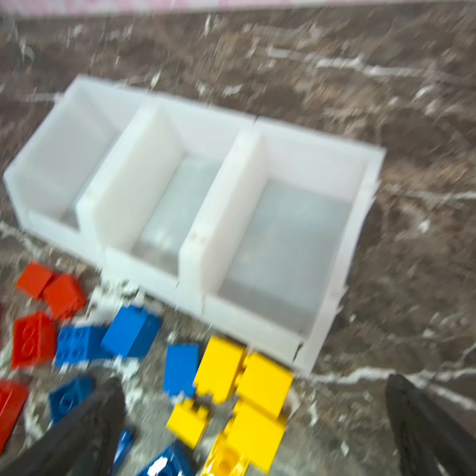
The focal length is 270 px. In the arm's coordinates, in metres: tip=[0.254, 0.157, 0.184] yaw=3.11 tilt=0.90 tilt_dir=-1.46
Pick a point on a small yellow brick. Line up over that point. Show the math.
Small yellow brick: pixel (265, 380)
Going straight down, the gripper lands at: (280, 375)
Offset right in the image ~ -0.013 m
Offset up in the image ~ -0.004 m
Image right, in the arm's axes = (cos(yaw), sin(yaw)) = (cos(3.11), sin(3.11)) = (-1.000, 0.032)
Image up, in the arm's axes = (-sin(yaw), cos(yaw)) = (-0.032, -1.000)
Move = offset right * image right + offset up * image up = -0.013 * (-1.000, 0.032) + (-0.004) * (-0.032, -1.000) = (0.013, 0.004) m
Goal = tip + move = (0.254, 0.157) + (0.013, 0.004) = (0.267, 0.161) m
Distance to move = sqrt(0.013**2 + 0.004**2) = 0.014 m
Lined up before moving (within 0.02 m)? 0.014 < 0.02, so yes
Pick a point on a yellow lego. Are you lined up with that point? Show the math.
Yellow lego: pixel (220, 367)
Going straight down, the gripper lands at: (280, 375)
Offset right in the image ~ -0.051 m
Offset up in the image ~ 0.005 m
Image right, in the arm's axes = (cos(yaw), sin(yaw)) = (cos(3.11), sin(3.11)) = (-1.000, 0.032)
Image up, in the arm's axes = (-sin(yaw), cos(yaw)) = (-0.032, -1.000)
Move = offset right * image right + offset up * image up = -0.051 * (-1.000, 0.032) + 0.005 * (-0.032, -1.000) = (0.051, -0.007) m
Goal = tip + move = (0.254, 0.157) + (0.051, -0.007) = (0.305, 0.150) m
Distance to move = sqrt(0.051**2 + (-0.007)**2) = 0.051 m
Lined up (within 0.02 m)? 0.051 >= 0.02, so no
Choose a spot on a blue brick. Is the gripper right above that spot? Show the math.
Blue brick: pixel (130, 336)
Going straight down, the gripper lands at: (280, 375)
Offset right in the image ~ -0.140 m
Offset up in the image ~ 0.031 m
Image right, in the arm's axes = (cos(yaw), sin(yaw)) = (cos(3.11), sin(3.11)) = (-1.000, 0.032)
Image up, in the arm's axes = (-sin(yaw), cos(yaw)) = (-0.032, -1.000)
Move = offset right * image right + offset up * image up = -0.140 * (-1.000, 0.032) + 0.031 * (-0.032, -1.000) = (0.139, -0.035) m
Goal = tip + move = (0.254, 0.157) + (0.139, -0.035) = (0.393, 0.122) m
Distance to move = sqrt(0.139**2 + (-0.035)**2) = 0.143 m
Lined up (within 0.02 m)? 0.143 >= 0.02, so no
